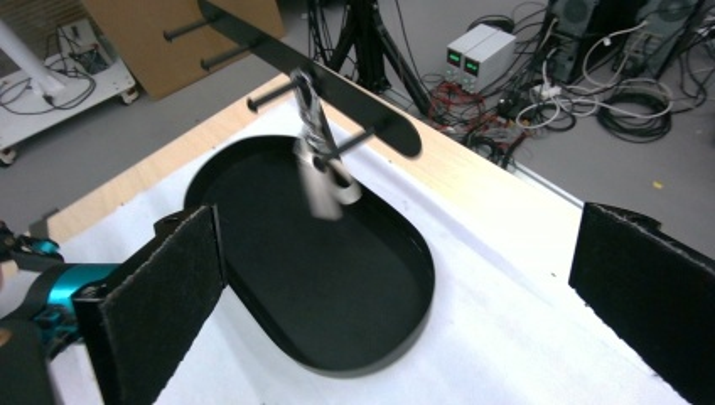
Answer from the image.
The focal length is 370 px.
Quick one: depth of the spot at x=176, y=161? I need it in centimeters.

That's 49.6 centimeters.

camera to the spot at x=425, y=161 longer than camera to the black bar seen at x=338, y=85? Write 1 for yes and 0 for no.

1

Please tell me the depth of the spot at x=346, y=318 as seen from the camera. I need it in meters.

0.311 meters, roughly.

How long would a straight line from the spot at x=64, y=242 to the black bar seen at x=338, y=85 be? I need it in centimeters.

Around 43.1 centimeters.

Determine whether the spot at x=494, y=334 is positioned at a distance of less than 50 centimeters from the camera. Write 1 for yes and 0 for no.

1

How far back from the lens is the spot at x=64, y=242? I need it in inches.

I'd say 17.2 inches.

